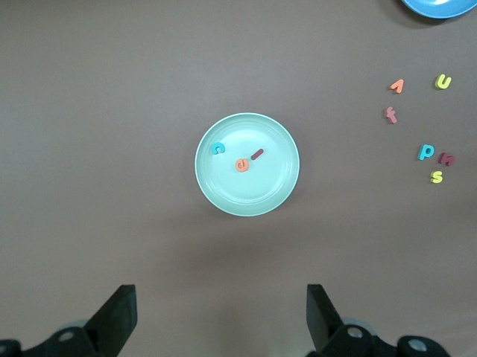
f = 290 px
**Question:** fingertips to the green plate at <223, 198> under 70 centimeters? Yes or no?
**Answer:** Yes.

